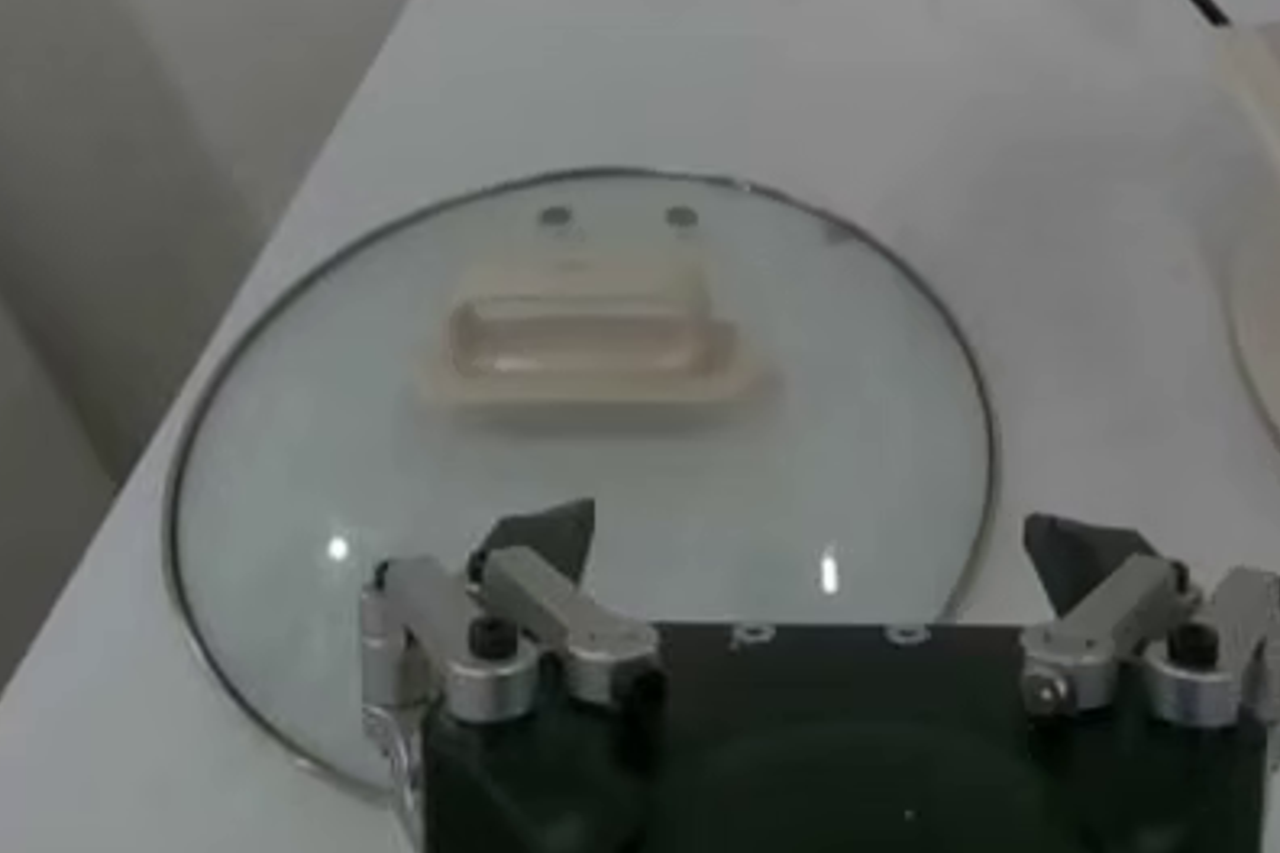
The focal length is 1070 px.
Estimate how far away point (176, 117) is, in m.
0.725
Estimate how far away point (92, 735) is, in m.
0.294
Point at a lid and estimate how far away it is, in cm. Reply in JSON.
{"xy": [638, 340], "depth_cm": 34.8}
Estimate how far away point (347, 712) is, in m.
0.292
